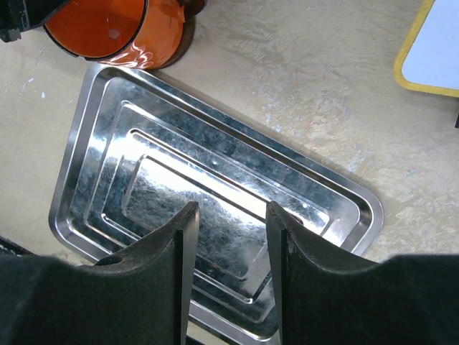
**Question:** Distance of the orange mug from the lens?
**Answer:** 0.212m.

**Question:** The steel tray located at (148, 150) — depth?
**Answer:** 0.322m.

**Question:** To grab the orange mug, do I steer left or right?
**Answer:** Left.

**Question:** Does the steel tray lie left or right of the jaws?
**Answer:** Left.

